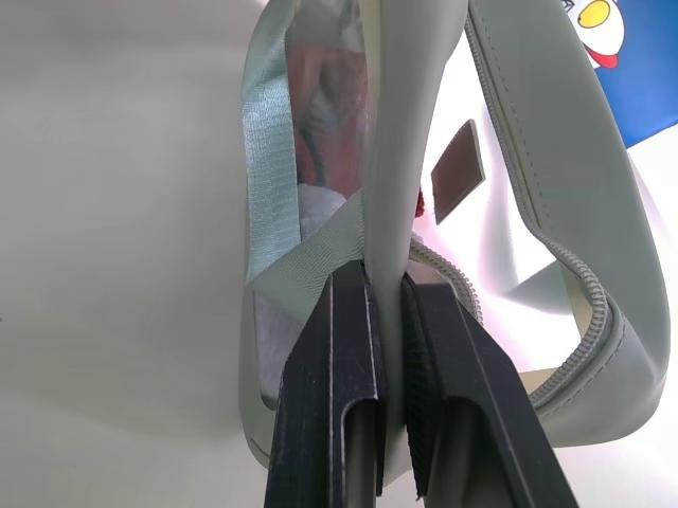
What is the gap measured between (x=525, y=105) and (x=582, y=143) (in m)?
0.02

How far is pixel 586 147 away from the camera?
11.7cm

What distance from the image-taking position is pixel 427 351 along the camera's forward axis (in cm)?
6.2

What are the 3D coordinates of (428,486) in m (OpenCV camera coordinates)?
(0.015, 0.037, 0.065)

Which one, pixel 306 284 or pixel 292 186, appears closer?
pixel 306 284

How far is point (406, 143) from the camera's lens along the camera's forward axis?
0.243 feet

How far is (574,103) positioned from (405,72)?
0.246ft

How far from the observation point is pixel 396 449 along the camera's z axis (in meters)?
0.07

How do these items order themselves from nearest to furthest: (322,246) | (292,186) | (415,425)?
1. (415,425)
2. (322,246)
3. (292,186)

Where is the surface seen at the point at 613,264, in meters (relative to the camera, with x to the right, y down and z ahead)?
(0.073, 0.003, 0.108)

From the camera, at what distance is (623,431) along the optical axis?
0.10 metres

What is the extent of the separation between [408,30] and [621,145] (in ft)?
0.27

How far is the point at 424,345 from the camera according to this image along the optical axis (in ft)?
0.21

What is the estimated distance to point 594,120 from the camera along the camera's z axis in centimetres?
12.0

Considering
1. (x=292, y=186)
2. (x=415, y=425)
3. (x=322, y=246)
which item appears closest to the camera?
(x=415, y=425)

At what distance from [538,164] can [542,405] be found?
0.07 metres

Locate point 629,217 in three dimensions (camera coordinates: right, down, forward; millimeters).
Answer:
(80, -9, 112)

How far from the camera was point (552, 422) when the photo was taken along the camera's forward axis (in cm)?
8.8

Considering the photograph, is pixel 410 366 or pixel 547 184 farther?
pixel 547 184

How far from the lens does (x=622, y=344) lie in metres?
0.09

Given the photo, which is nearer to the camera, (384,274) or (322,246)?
(384,274)

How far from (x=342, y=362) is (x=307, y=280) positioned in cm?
5.2

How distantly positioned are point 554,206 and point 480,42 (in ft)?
0.17
